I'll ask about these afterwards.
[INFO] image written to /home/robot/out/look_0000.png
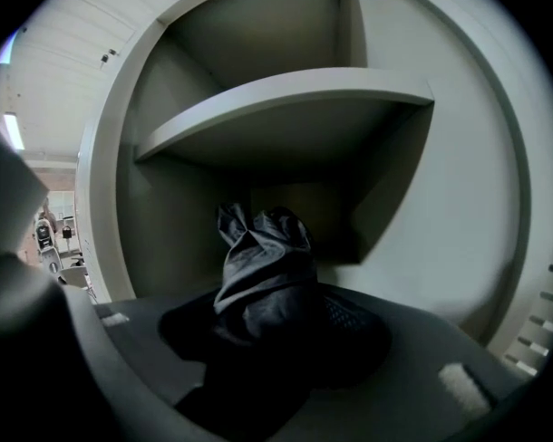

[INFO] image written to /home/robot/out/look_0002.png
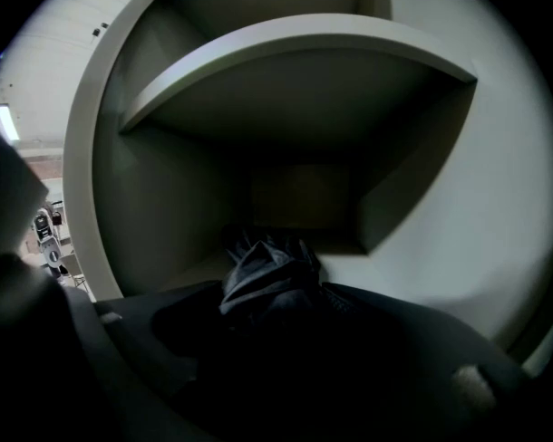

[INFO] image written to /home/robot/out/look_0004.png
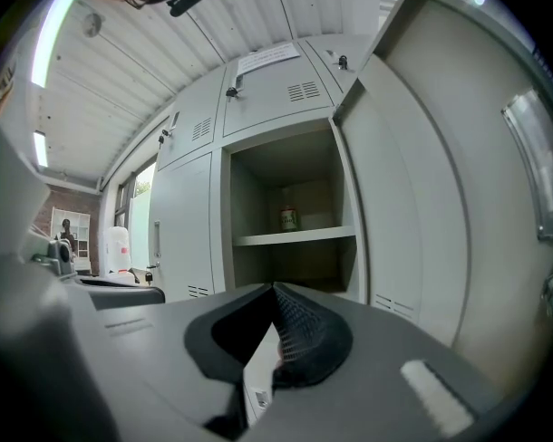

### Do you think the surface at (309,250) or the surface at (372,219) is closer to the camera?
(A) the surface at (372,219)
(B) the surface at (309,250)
A

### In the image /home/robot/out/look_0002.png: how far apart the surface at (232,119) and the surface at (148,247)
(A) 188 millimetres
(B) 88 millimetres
A

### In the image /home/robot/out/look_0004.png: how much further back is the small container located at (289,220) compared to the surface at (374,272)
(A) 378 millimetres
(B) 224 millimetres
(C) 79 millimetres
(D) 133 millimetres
A

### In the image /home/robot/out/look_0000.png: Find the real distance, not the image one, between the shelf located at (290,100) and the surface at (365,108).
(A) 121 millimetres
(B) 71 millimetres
B

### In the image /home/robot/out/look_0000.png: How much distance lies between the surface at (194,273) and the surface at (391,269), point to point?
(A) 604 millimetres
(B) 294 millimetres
B

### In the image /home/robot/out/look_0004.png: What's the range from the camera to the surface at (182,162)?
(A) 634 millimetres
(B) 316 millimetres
B

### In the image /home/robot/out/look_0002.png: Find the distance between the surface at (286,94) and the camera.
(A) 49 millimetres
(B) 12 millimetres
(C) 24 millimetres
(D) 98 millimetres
D

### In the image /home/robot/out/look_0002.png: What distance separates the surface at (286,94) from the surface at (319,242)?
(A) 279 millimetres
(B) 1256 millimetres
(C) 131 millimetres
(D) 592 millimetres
A

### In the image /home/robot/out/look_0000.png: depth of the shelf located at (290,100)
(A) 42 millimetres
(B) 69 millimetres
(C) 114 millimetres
B

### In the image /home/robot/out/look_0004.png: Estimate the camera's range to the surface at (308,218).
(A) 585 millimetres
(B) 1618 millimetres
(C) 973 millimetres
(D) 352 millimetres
A

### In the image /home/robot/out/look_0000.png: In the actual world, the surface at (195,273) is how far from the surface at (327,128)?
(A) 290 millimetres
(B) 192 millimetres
A

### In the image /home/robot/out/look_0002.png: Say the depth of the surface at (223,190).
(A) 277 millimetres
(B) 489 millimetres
A

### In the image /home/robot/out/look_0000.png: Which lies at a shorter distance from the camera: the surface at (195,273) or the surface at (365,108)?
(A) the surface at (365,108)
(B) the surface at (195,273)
A

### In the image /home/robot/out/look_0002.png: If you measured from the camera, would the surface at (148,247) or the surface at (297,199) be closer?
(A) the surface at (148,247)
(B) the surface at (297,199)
A

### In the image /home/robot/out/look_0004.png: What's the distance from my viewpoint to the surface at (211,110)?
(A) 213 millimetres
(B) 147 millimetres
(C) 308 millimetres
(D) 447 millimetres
C

